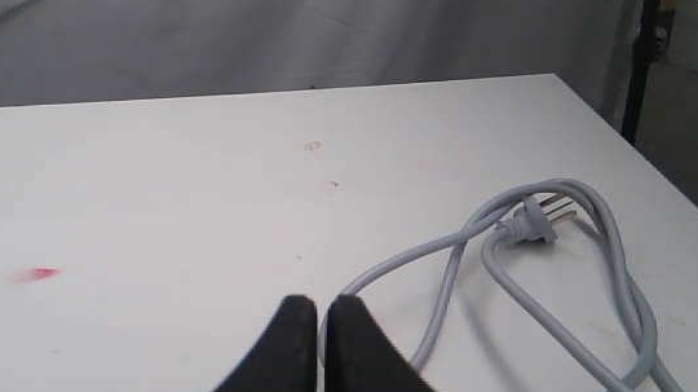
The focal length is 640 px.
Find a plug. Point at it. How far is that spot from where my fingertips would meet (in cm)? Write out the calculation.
Where the fingertips would meet: at (321, 372), depth ≈ 12.0 cm
Plug: at (534, 221), depth ≈ 41.8 cm
Forward = object depth - fingertip depth = 41.8 - 12.0 = 29.8 cm
Right of the fingertips ≈ 14.3 cm
Down from the fingertips ≈ -1.5 cm
Straight-line distance = √(forward² + right² + down²) = √(29.8² + 14.3² + (-1.5)²) = 33.1 cm
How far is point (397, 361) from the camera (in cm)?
9.1
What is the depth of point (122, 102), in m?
0.669
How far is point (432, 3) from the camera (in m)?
0.938
